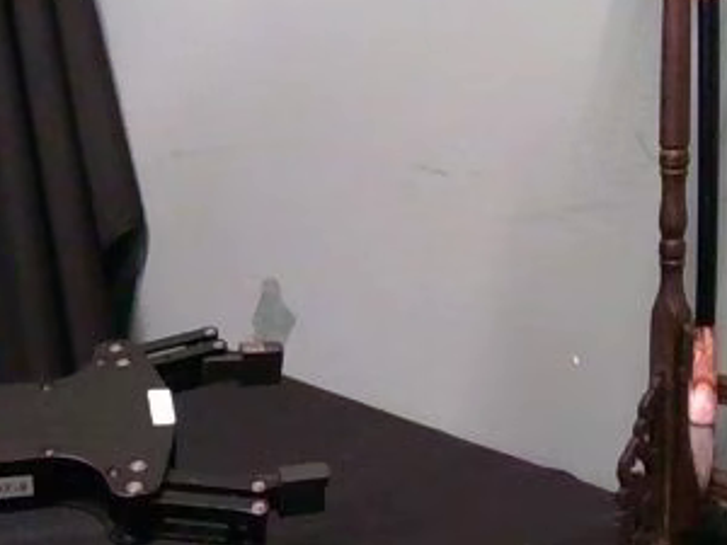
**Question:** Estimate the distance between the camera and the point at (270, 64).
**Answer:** 76.6 centimeters

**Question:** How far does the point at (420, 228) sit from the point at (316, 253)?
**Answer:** 13.1 centimeters

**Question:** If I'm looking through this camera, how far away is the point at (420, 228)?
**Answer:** 65.5 centimeters

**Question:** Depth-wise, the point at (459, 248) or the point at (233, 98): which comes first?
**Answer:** the point at (459, 248)

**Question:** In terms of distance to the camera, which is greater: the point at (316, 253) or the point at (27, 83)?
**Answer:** the point at (27, 83)

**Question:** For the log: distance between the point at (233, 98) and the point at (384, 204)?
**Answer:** 20.7 centimeters

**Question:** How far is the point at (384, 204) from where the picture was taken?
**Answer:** 68.2 centimeters

